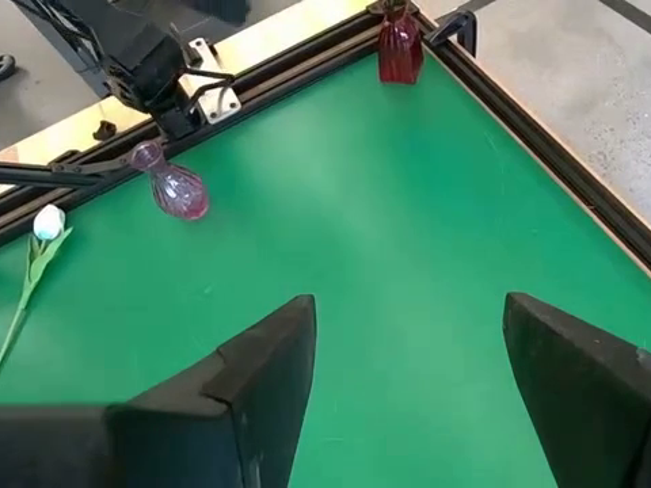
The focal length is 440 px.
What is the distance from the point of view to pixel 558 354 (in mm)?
77

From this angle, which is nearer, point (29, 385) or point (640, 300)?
point (640, 300)

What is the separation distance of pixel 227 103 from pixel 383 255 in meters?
0.32

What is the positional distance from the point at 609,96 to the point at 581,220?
1346mm

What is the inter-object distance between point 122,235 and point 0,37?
2639 mm

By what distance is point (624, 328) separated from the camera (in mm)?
396

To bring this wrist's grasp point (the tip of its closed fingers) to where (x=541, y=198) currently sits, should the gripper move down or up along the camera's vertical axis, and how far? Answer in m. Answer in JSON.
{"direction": "up", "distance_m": 0.069}

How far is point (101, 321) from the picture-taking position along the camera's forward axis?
54.3cm

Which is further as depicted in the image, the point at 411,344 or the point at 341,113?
the point at 341,113

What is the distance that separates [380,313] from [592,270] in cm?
22.1

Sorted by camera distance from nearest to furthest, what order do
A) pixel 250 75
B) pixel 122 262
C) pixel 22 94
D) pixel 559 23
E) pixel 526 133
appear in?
pixel 526 133, pixel 122 262, pixel 250 75, pixel 559 23, pixel 22 94

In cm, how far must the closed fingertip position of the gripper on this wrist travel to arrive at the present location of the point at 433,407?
34.2

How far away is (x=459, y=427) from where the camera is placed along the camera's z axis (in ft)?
1.30

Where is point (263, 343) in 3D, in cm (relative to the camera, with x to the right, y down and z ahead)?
(-1.1, 1.8, 7.9)

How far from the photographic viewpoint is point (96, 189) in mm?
625

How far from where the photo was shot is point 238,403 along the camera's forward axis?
6.2cm

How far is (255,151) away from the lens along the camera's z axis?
611 millimetres

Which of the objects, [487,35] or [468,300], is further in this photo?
[487,35]

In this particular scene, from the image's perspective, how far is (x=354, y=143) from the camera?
1.890ft

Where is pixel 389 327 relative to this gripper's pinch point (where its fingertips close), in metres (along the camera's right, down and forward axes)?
(0.048, 0.068, 0.347)

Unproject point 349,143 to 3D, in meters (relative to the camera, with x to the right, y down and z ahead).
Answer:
(0.032, -0.132, 0.578)

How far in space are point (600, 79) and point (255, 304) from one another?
1.62 metres

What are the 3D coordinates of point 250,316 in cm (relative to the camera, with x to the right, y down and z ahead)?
(-8.2, 8.0, 49.9)

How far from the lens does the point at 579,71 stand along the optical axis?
154.8 centimetres

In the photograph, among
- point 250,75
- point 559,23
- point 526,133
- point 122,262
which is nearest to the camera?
point 526,133

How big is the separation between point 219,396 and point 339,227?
46.4cm

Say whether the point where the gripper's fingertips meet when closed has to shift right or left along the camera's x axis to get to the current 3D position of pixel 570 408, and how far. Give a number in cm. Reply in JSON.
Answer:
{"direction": "right", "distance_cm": 2.3}
